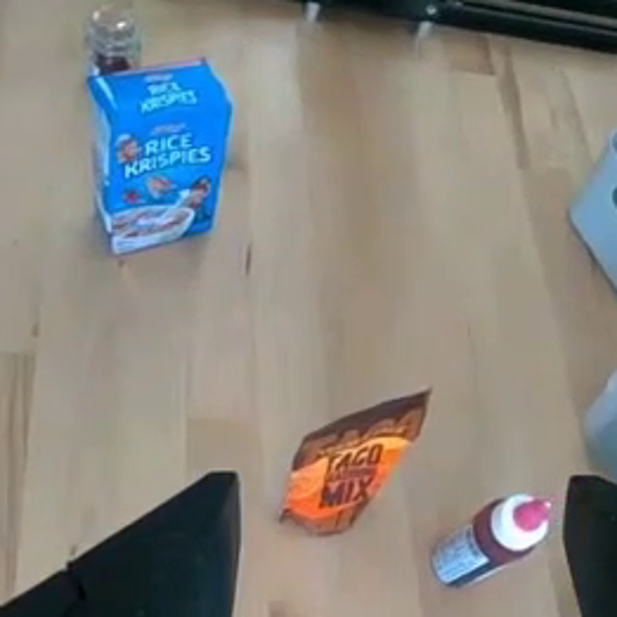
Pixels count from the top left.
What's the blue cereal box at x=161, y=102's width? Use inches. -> Maybe 3.1 in.
